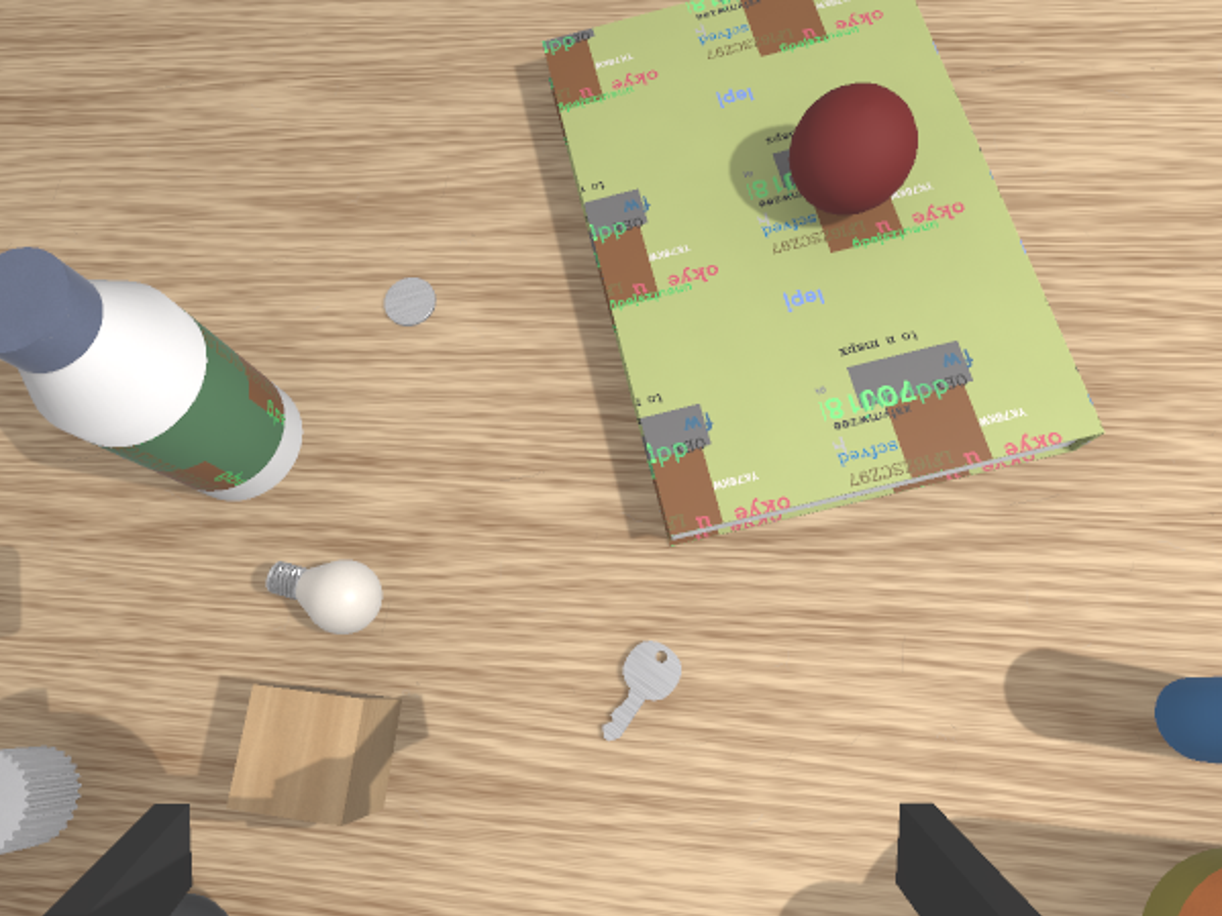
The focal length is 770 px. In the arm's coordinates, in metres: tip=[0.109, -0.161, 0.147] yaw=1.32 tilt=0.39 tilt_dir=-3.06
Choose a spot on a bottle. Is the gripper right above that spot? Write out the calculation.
Bottle: at (133, 374)
Spot straight below the gripper: (612, 757)
Gap right in the image ≈ -0.129 m
Gap up in the image ≈ 0.107 m
Image right, in the arm's axes = (cos(yaw), sin(yaw)) = (cos(1.32), sin(1.32)) = (0.248, 0.969)
Image up, in the arm's axes = (-sin(yaw), cos(yaw)) = (-0.969, 0.248)
Move = gap right · image right + gap up · image up = -0.129 · (0.248, 0.969) + 0.107 · (-0.969, 0.248) = (-0.136, -0.098) m
Target = tip + move = (0.109, -0.161) + (-0.136, -0.098) = (-0.027, -0.259) m
Length of the move = √((-0.136)² + (-0.098)²) = 0.168 m
Lined up (within 0.02 m)? 0.168 ≥ 0.02, so no
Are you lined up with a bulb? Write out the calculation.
Bulb: at (331, 592)
Spot straight below the gripper: (612, 757)
Gap right in the image ≈ -0.092 m
Gap up in the image ≈ 0.053 m
Image right, in the arm's axes = (cos(yaw), sin(yaw)) = (cos(1.32), sin(1.32)) = (0.248, 0.969)
Image up, in the arm's axes = (-sin(yaw), cos(yaw)) = (-0.969, 0.248)
Move = gap right · image right + gap up · image up = -0.092 · (0.248, 0.969) + 0.053 · (-0.969, 0.248) = (-0.074, -0.076) m
Target = tip + move = (0.109, -0.161) + (-0.074, -0.076) = (0.035, -0.237) m
Length of the move = √((-0.074)² + (-0.076)²) = 0.106 m
Lined up (within 0.02 m)? 0.106 ≥ 0.02, so no
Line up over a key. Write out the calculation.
Key: at (643, 684)
Spot straight below the gripper: (612, 757)
Gap right in the image ≈ 0.011 m
Gap up in the image ≈ 0.023 m
Image right, in the arm's axes = (cos(yaw), sin(yaw)) = (cos(1.32), sin(1.32)) = (0.248, 0.969)
Image up, in the arm's axes = (-sin(yaw), cos(yaw)) = (-0.969, 0.248)
Move = gap right · image right + gap up · image up = 0.011 · (0.248, 0.969) + 0.023 · (-0.969, 0.248) = (-0.020, 0.016) m
Target = tip + move = (0.109, -0.161) + (-0.020, 0.016) = (0.089, -0.145) m
Length of the move = √((-0.020)² + 0.016²) = 0.026 m
Already lined up (within 0.02 m)? 0.026 ≥ 0.02, so no
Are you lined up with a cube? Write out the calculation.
Cube: at (315, 753)
Spot straight below the gripper: (612, 757)
Gap right in the image ≈ -0.089 m
Gap up in the image ≈ 0.003 m
Image right, in the arm's axes = (cos(yaw), sin(yaw)) = (cos(1.32), sin(1.32)) = (0.248, 0.969)
Image up, in the arm's axes = (-sin(yaw), cos(yaw)) = (-0.969, 0.248)
Move = gap right · image right + gap up · image up = -0.089 · (0.248, 0.969) + 0.003 · (-0.969, 0.248) = (-0.025, -0.085) m
Target = tip + move = (0.109, -0.161) + (-0.025, -0.085) = (0.084, -0.246) m
Length of the move = √((-0.025)² + (-0.085)²) = 0.089 m
Lined up (within 0.02 m)? 0.089 ≥ 0.02, so no
